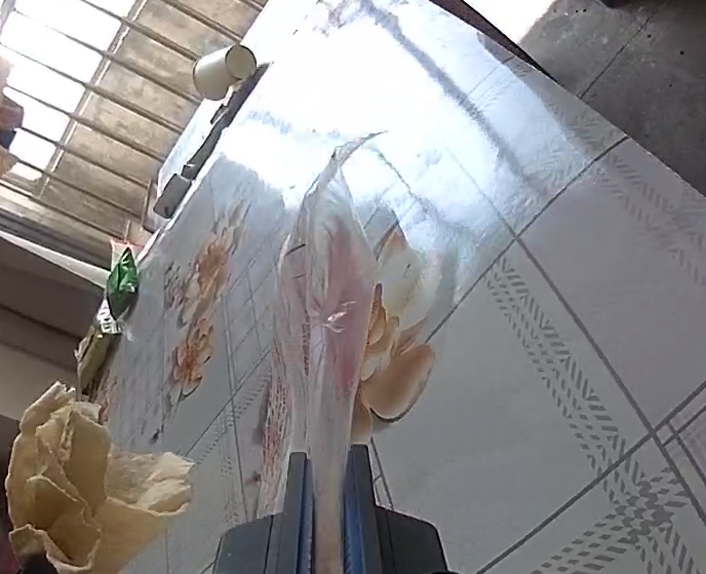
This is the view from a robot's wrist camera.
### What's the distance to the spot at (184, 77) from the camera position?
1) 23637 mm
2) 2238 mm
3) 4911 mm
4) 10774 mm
2

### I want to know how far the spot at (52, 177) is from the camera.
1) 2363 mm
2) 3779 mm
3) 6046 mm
1

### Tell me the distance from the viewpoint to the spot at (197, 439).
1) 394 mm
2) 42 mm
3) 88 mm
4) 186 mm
1

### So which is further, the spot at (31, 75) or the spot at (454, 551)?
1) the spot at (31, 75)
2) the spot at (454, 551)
1

